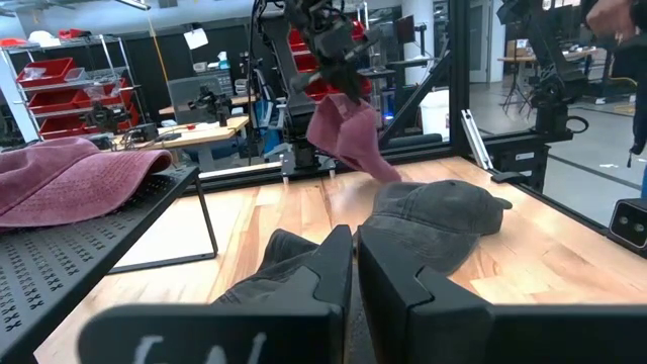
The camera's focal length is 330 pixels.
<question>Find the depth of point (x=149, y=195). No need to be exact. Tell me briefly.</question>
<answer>Estimated at 0.4 meters.</answer>
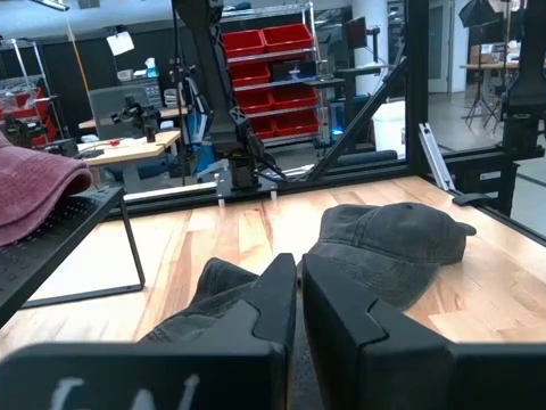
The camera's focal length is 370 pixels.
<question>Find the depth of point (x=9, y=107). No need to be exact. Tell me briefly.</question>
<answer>Estimated at 4.6 meters.</answer>
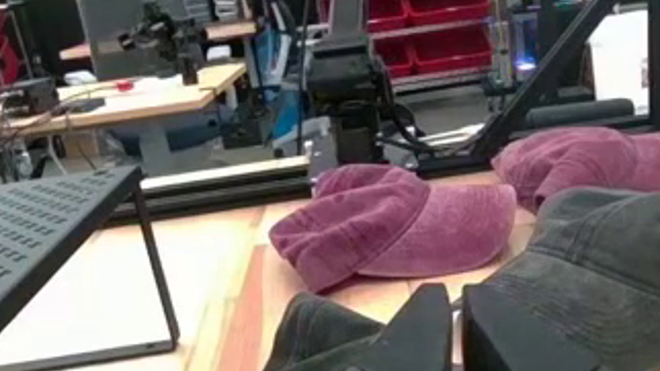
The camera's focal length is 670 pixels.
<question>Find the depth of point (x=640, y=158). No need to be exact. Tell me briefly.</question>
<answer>Estimated at 0.6 meters.</answer>
